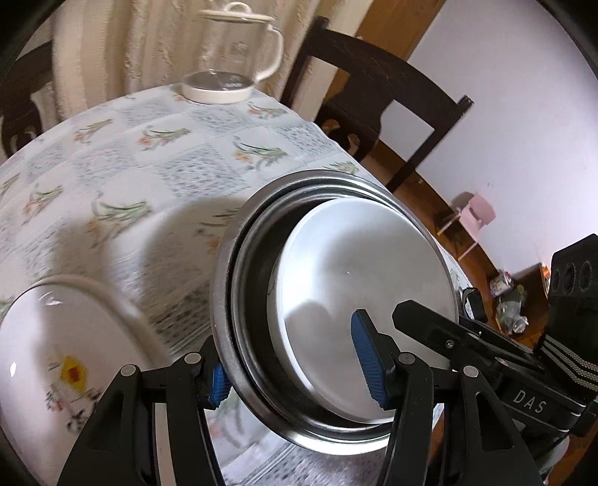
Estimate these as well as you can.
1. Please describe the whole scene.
A black gripper with blue pads is working over a dining table covered with a floral patterned cloth, near metal and white round dishware. A clear pitcher with a white handle stands toward the back of the table, with dark wooden chairs around it. Beyond the table are a pale wall, a brown floor and a small pink chair.
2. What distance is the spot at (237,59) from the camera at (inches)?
About 13.4 in
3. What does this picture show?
It shows a gripper reaching toward round dishware at a dining table with a floral tablecloth.
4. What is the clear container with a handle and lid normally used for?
It is normally used for holding and pouring drinks.
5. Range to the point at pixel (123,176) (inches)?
About 7.9 in
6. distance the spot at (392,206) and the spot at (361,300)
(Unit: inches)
About 2.8 in
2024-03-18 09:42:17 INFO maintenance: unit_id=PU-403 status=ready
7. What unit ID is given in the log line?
The unit ID is PU-403.
